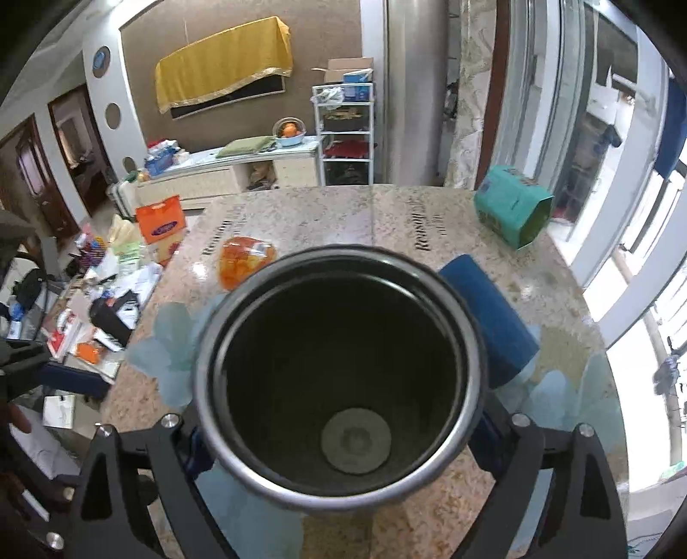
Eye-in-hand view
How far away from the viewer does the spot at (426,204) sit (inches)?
I'd say 16.3in.
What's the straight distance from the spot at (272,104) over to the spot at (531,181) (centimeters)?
Roughly 185.6cm in a straight line.
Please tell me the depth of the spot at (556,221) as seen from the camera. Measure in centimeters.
Estimated at 144.2cm.
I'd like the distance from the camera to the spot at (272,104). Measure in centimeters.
147.9cm, roughly.
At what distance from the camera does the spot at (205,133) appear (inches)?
The camera is 65.2in from the spot at (205,133).
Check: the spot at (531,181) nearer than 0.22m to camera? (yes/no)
No
